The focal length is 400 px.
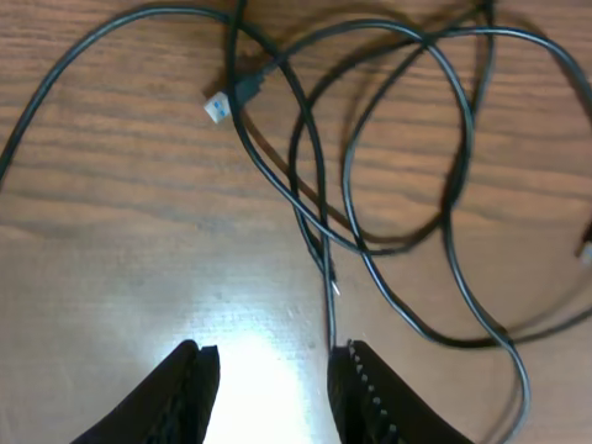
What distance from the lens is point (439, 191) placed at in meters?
0.25

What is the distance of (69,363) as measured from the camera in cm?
22.4

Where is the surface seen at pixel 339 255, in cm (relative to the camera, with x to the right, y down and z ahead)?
(2.6, 2.0, 24.3)

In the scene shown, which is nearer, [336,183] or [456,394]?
[336,183]

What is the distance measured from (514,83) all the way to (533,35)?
0.087 ft

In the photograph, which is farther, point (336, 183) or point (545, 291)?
point (545, 291)

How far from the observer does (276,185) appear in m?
0.23

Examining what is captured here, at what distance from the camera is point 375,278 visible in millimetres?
247

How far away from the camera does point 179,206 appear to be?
22.0 centimetres

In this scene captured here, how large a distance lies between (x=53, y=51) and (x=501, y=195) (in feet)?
0.88

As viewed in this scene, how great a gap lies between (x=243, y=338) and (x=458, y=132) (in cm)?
17.8

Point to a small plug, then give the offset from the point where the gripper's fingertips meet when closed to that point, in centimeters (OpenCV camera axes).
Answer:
(247,89), offset (-2.0, -10.3, 11.4)

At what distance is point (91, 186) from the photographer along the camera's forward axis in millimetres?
210

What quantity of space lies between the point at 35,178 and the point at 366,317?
206 mm

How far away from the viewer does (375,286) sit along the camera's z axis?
0.824ft

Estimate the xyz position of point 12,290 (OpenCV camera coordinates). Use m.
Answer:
(-0.157, 0.038, 0.212)

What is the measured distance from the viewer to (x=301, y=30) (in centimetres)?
21.6

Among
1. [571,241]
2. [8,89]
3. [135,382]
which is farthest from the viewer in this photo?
[571,241]
